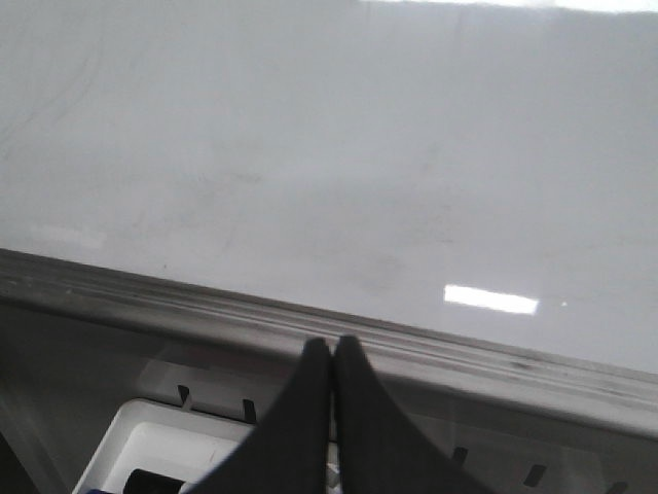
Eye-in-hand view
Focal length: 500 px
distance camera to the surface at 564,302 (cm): 17.1
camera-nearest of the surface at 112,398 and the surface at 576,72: surface at 576,72
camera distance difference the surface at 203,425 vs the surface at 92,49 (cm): 11.0
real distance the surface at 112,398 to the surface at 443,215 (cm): 26.2
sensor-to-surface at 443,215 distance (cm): 17.8
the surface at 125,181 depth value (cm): 19.9
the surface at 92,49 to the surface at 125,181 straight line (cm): 5.5
